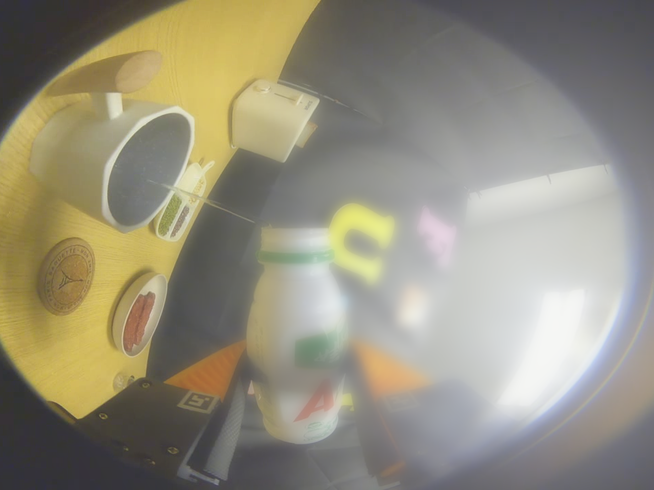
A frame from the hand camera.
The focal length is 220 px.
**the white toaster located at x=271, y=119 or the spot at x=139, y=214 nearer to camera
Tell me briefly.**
Closer: the spot at x=139, y=214

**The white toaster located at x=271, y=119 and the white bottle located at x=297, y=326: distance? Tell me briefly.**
Just about 44.8 cm.

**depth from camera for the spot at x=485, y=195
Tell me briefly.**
Close to 123.3 cm.

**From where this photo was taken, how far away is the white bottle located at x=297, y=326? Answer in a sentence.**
The white bottle located at x=297, y=326 sits about 9.3 cm away.

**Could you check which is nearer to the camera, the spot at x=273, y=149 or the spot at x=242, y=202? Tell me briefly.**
Should be the spot at x=273, y=149.

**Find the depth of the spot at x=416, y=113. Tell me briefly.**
78.0 cm, roughly.

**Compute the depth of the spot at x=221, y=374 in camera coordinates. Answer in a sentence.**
The camera is 8.3 cm from the spot at x=221, y=374.

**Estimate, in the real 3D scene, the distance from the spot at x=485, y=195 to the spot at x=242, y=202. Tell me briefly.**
Around 151.0 cm.

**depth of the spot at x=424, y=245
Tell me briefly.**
About 105.7 cm from the camera.

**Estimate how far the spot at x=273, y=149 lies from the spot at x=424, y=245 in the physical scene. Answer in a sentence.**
I get 88.2 cm.

